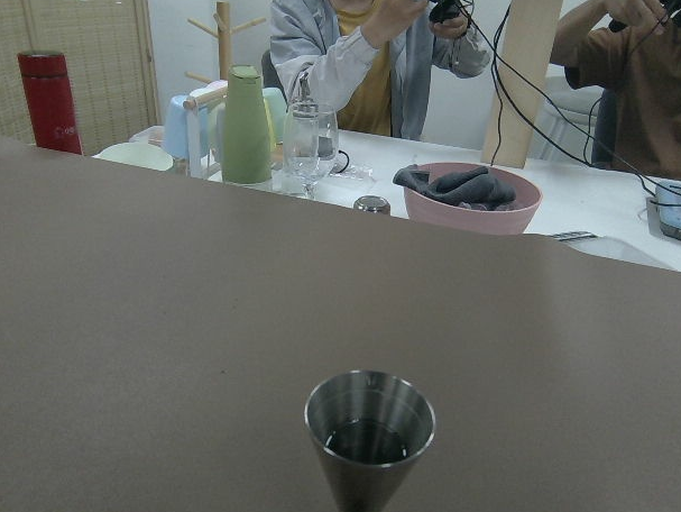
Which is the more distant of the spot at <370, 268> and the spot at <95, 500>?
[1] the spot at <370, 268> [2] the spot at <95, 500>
1
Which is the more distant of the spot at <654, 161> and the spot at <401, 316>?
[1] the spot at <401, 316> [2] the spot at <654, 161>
2
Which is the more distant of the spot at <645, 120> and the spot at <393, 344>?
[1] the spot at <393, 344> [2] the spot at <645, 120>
2
